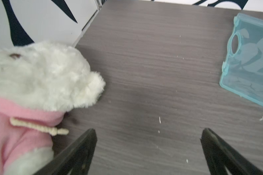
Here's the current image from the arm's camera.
Input: What's the remaining forward stroke to the teddy bear at x=37, y=80, in centimeters?
Output: 6.5 centimeters
Input: What translation, sideways and vertical only, points the jaws at the teddy bear at x=37, y=80, in centimeters?
Output: 14.4 centimeters left and 1.4 centimeters up
